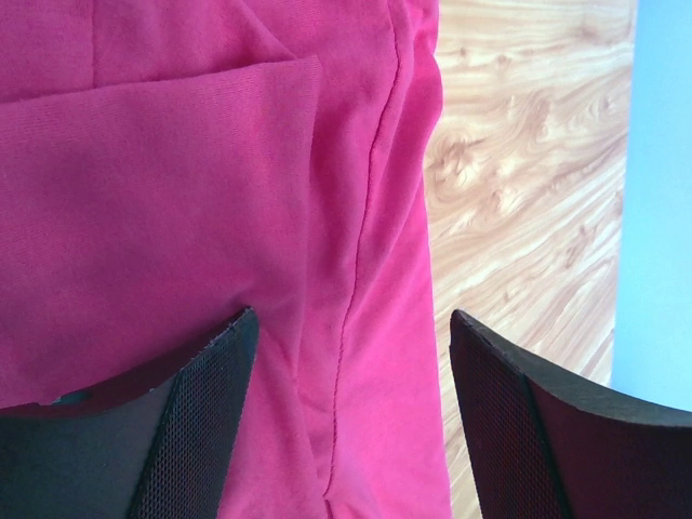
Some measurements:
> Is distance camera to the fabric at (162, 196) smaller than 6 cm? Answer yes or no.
No.
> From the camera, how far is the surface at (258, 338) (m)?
Its depth is about 0.148 m.
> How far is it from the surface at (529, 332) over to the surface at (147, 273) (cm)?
Just about 30.9 cm.
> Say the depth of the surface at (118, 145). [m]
I'd estimate 0.111 m.
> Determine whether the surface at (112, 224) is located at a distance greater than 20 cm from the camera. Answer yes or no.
No.
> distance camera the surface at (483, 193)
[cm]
Approximately 26.1 cm.
